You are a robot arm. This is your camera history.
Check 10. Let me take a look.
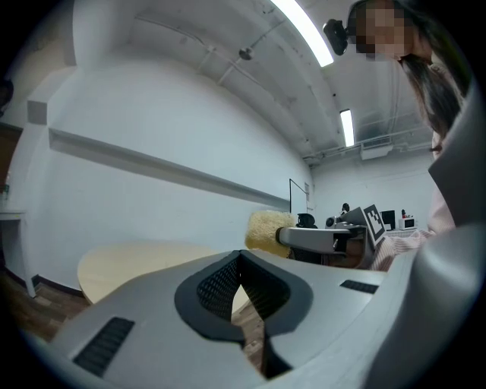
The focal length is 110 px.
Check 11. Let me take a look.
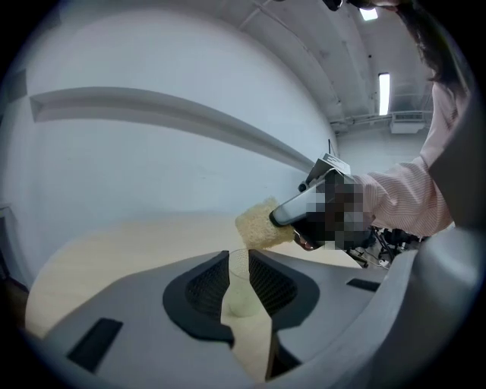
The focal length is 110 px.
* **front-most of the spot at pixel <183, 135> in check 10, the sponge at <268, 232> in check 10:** sponge at <268, 232> in check 10
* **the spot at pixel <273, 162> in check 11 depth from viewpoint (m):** 1.1
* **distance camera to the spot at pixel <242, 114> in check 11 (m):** 0.7
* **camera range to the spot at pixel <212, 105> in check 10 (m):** 1.2
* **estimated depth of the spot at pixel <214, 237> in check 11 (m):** 0.4
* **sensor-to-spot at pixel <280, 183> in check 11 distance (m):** 1.2
